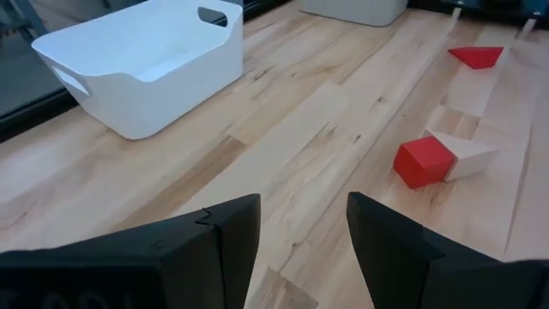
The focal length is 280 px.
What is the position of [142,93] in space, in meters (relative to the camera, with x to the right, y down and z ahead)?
(-0.129, -0.061, 0.265)

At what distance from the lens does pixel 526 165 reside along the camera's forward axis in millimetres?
250

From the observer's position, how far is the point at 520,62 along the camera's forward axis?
37.7cm

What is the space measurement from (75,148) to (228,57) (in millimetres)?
196

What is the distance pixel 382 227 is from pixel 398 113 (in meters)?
0.267

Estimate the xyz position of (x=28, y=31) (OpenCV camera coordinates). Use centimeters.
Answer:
(-227.4, -115.5, 252.2)

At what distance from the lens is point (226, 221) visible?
0.073 metres

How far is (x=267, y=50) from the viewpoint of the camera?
43.3 cm

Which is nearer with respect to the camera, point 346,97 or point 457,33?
point 346,97

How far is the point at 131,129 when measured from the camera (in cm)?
28.5

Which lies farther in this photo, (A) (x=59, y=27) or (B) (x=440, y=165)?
(A) (x=59, y=27)

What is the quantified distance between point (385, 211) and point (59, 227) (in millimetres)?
257

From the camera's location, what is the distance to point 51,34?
292 mm

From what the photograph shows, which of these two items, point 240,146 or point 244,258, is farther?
point 240,146

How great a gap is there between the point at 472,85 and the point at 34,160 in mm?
504

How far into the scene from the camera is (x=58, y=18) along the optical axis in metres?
2.871

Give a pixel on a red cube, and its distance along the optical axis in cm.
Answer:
(422, 160), 22.0 cm

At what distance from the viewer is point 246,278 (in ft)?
0.271

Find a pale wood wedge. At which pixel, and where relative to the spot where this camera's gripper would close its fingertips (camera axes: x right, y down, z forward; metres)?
(466, 154), offset (0.141, -0.021, 0.112)
